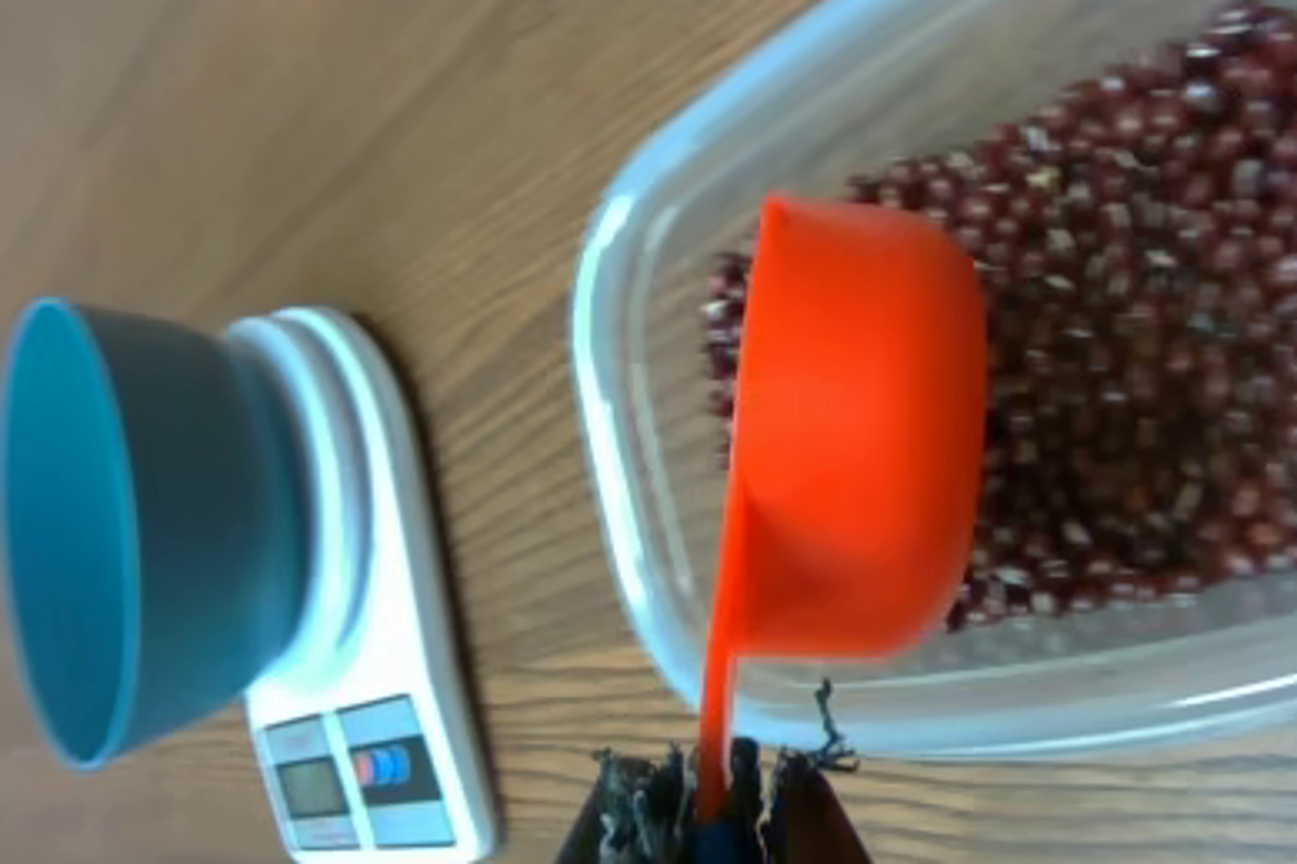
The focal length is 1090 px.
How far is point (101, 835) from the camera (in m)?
0.712
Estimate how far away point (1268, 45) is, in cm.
16.6
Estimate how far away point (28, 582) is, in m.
0.432
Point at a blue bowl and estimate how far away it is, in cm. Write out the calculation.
Position in the image: (148, 458)
Endpoints: (134, 317), (172, 729)
Apparent size = √((172 - 134)² + (729 - 317)²) = 414 px
Real size ≈ 13.8 cm
Depth = focal length × real size / apparent size = 1090 × 13.8 / 414 = 36.3 cm
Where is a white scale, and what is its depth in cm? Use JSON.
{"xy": [371, 762], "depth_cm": 40.2}
